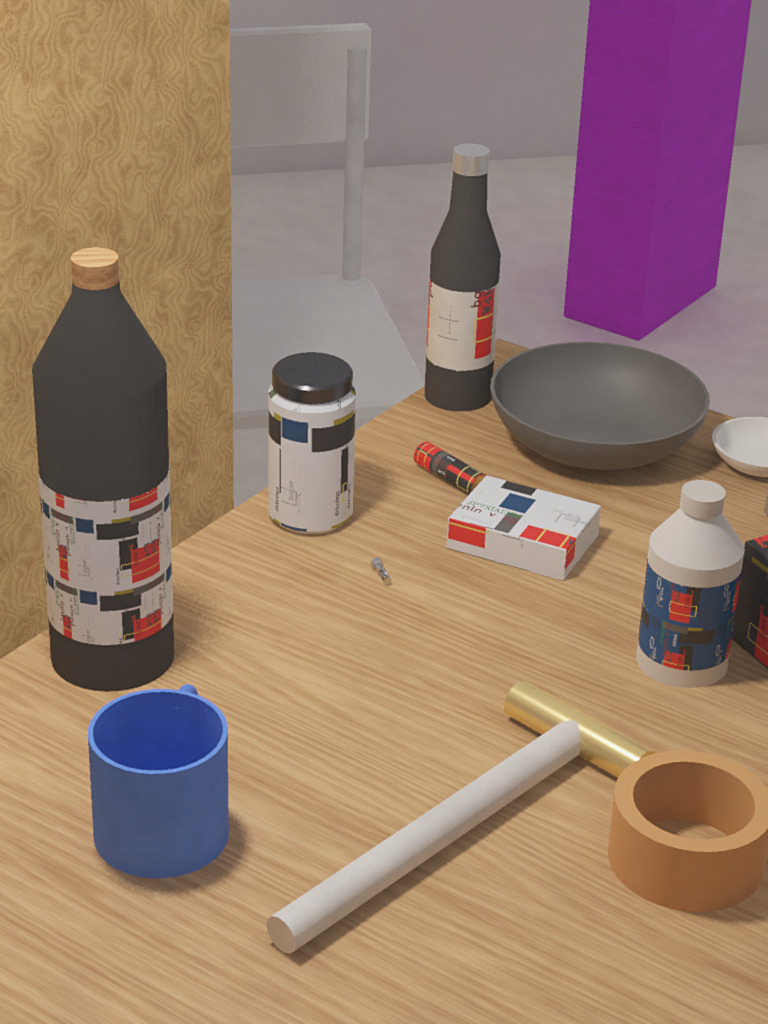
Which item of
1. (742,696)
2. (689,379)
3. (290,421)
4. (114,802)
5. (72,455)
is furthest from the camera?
(689,379)

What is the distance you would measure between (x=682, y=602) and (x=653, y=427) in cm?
37.6

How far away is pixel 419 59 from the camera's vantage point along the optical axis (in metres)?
4.64

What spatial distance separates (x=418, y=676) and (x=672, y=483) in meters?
0.35

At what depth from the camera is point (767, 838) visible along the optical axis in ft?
4.18

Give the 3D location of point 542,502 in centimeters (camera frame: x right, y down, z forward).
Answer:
(12.5, -0.7, 162.7)

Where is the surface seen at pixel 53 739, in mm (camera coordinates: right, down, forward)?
(-223, 154, 1396)

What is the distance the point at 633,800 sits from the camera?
1284mm

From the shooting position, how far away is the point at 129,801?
4.106ft

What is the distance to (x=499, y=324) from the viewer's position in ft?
13.35

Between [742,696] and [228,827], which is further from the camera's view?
[742,696]

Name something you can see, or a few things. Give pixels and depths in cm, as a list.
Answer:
- bottle (690,591): 142.7 cm
- hammer (460,810): 130.8 cm

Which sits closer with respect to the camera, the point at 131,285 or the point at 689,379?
the point at 689,379

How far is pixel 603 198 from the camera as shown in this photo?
393.0cm

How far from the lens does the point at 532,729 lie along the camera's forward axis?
1422 mm

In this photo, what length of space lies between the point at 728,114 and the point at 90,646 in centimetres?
286.6

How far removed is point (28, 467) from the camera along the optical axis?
1.96 meters

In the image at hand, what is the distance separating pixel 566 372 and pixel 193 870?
697 mm
